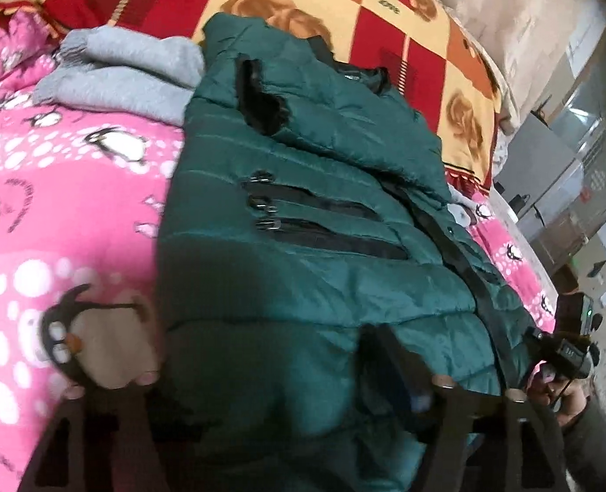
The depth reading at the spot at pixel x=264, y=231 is 12.6 centimeters.
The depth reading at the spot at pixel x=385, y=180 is 29.4 centimeters.
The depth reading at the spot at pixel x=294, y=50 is 28.8 centimeters.
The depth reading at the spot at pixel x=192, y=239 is 10.5 centimeters.
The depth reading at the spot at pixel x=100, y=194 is 11.5 centimeters.
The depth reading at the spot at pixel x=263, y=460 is 6.0 centimeters.
